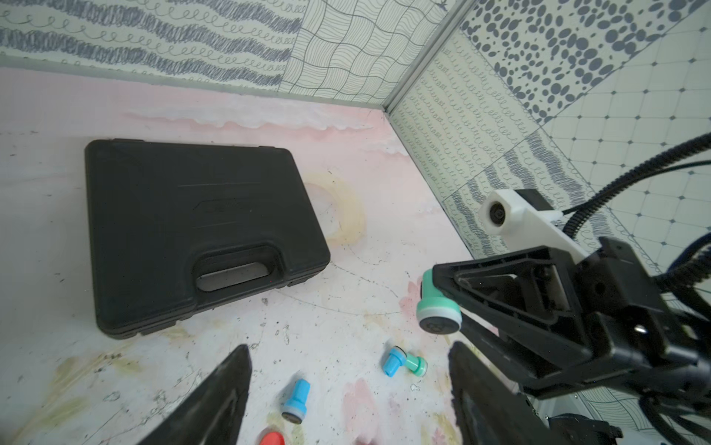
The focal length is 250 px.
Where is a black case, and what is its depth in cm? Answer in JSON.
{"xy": [193, 210], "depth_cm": 27.0}
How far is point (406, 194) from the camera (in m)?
0.622
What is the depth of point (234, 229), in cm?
28.4
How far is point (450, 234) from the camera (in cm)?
63.8
